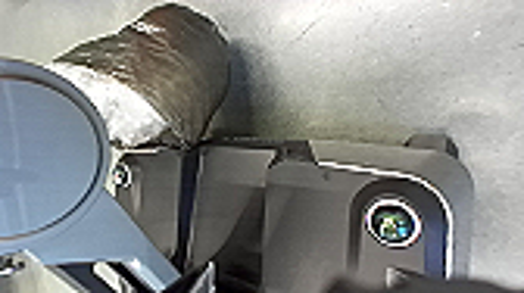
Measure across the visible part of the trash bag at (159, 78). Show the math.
Actual size ≈ 23.5 cm
Edge pixels: (121, 33), (203, 131)
Size in the image = √((203 − 121)² + (131 − 33)²) = 128 px
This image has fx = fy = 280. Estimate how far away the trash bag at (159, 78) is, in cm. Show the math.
Distance from the camera = focal length × actual size ÷ size in the image = 280 × 23.5 ÷ 128 = 51.4 cm
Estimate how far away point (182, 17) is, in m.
0.571
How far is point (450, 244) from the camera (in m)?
0.285
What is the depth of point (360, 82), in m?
0.584
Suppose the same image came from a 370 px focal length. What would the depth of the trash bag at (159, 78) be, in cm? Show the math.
Distance from the camera = focal length × actual size ÷ size in the image = 370 × 23.5 ÷ 128 = 67.9 cm
